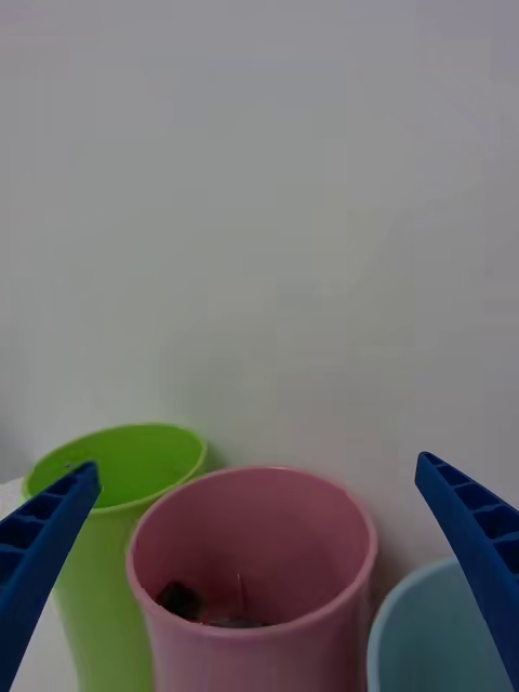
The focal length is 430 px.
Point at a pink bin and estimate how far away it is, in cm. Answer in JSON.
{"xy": [254, 584], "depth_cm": 37.9}
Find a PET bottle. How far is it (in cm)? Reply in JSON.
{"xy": [178, 598], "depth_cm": 34.2}
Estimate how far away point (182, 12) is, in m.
0.347
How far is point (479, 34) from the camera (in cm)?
22.7
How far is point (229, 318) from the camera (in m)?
0.392
